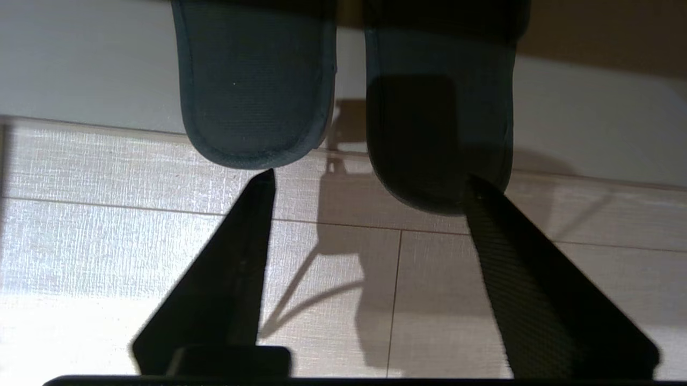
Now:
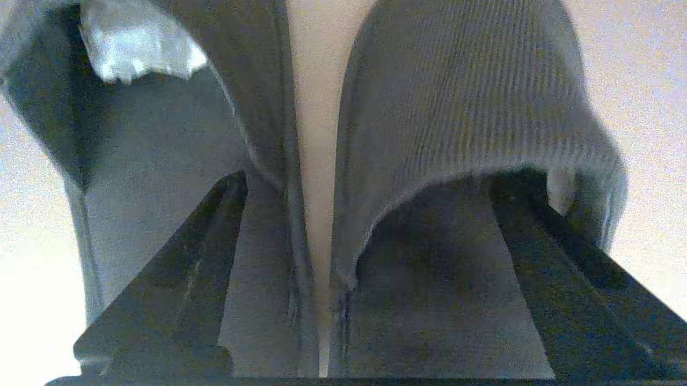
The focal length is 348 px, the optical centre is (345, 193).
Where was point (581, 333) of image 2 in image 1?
on the gripper
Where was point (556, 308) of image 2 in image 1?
on the gripper
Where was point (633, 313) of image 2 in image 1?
on the gripper
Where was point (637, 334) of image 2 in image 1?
on the gripper
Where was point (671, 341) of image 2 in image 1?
on the gripper
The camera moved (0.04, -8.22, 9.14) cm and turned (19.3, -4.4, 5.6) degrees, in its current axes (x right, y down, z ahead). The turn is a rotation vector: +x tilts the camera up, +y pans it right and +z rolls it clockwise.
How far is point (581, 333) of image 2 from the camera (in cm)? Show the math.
In image 1: it moves with the camera, so can't triangulate
Depth ~ 6.3 cm
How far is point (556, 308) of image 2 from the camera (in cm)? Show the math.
In image 1: it moves with the camera, so can't triangulate
Depth ~ 7.1 cm
